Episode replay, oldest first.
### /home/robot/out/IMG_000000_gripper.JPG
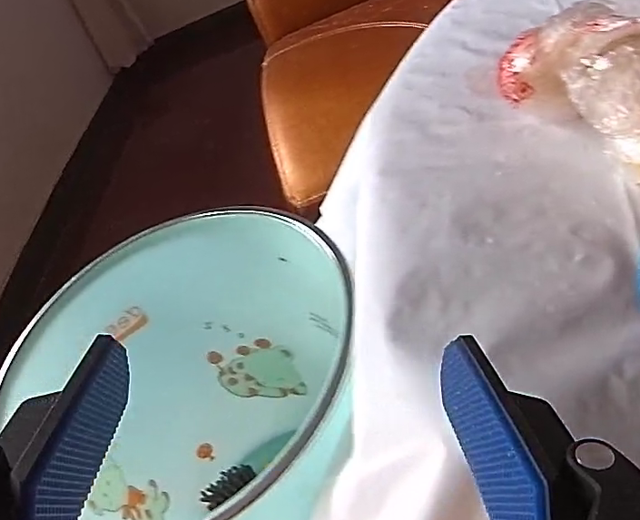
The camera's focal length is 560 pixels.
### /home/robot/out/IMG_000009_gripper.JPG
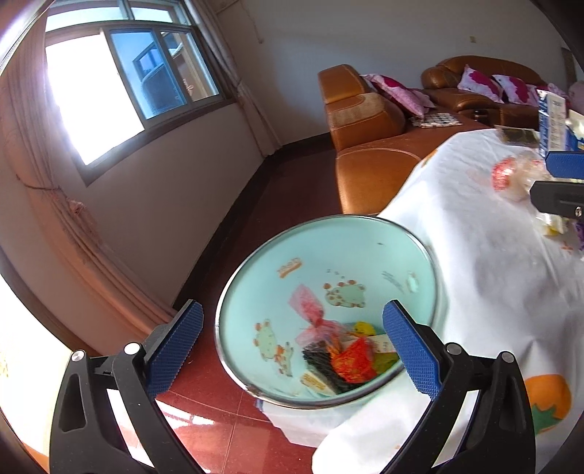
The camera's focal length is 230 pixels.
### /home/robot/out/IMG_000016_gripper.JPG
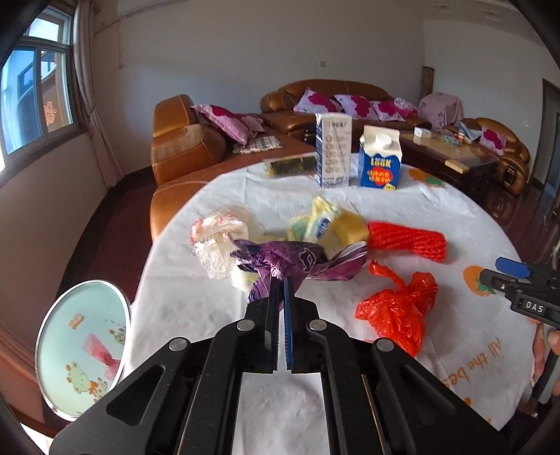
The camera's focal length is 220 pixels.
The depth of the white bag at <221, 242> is 183 mm.
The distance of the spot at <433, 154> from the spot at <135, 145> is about 2916 mm.
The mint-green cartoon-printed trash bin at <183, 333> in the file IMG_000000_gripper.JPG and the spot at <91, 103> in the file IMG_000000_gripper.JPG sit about 2077 mm from each other.
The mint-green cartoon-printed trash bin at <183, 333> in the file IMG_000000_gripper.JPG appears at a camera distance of 400 mm.
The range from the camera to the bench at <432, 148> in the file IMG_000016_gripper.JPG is 1194 mm.
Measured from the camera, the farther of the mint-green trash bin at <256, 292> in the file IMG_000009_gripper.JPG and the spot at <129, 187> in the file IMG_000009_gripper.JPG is the spot at <129, 187> in the file IMG_000009_gripper.JPG.
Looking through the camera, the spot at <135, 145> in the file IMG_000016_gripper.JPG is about 1991 mm away.
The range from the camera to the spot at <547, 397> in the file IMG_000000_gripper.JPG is 154 mm.
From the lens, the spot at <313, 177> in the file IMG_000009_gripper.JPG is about 1932 mm away.
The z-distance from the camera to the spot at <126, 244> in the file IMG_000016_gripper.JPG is 1313 mm.
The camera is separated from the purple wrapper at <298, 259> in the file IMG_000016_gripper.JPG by 142 mm.
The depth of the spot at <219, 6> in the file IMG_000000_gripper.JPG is 2530 mm.
